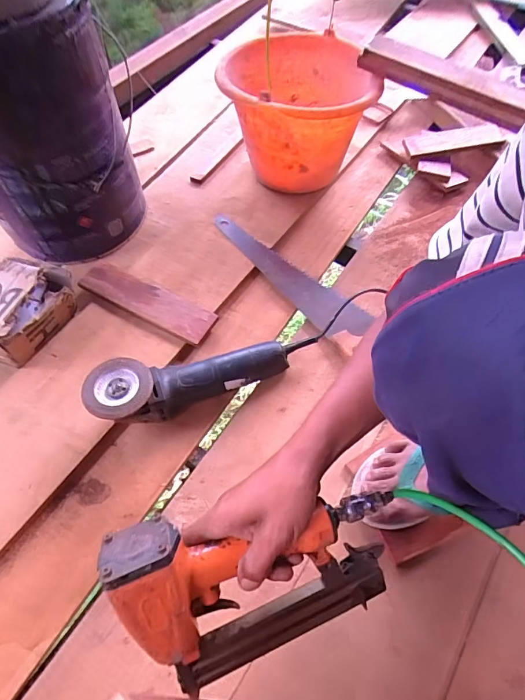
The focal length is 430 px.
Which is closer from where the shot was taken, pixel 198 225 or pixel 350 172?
pixel 198 225

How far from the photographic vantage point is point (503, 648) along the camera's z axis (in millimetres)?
486

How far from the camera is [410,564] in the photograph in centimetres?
52.7

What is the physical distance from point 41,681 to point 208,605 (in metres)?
0.271

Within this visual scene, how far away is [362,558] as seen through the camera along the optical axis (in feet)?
1.391

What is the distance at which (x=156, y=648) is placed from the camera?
1.136 feet

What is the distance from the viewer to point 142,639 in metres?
0.340

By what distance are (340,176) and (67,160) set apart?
54.7cm

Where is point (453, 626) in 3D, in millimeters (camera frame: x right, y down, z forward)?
(221, 321, 496)

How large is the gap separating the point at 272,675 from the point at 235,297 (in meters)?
0.535

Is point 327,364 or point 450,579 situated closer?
point 450,579

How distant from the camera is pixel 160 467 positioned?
0.606 meters

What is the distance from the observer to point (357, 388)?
15.66 inches

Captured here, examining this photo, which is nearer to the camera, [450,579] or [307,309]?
[450,579]

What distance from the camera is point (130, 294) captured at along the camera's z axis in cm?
72.0

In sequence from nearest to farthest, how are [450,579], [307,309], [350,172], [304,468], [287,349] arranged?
[304,468]
[450,579]
[287,349]
[307,309]
[350,172]

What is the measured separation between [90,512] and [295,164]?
2.196 ft

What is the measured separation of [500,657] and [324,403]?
37.4 centimetres

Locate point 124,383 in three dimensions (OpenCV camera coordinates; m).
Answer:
(-0.185, 0.045, 0.573)

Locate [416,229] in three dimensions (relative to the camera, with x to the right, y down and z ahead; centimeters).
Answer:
(29.6, -23.0, 82.1)

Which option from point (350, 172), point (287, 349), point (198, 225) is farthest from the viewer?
point (350, 172)

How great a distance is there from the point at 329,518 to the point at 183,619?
145 millimetres

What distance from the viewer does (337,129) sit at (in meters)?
0.727
